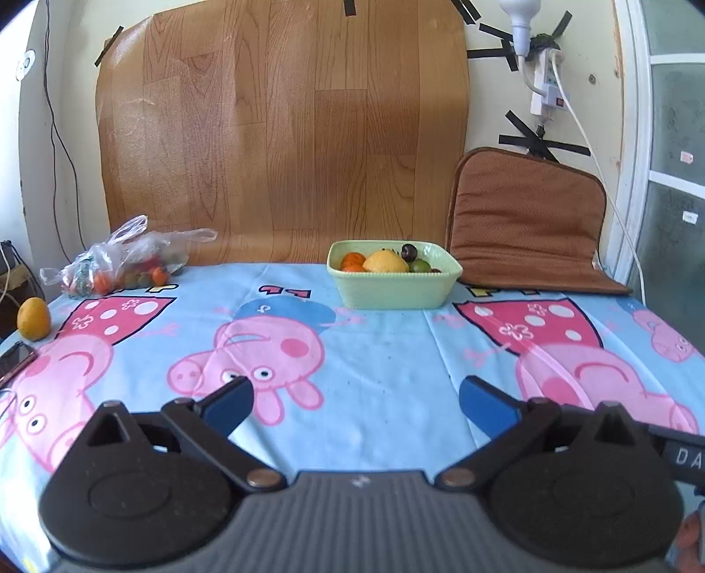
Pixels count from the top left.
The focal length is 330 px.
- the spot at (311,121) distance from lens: 19.4 inches
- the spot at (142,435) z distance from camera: 2.6 inches
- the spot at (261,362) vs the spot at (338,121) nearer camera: The spot at (261,362)
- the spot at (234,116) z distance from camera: 19.2 inches
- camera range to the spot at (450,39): 16.7 inches
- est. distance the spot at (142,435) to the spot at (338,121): 21.5 inches
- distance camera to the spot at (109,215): 21.9 inches
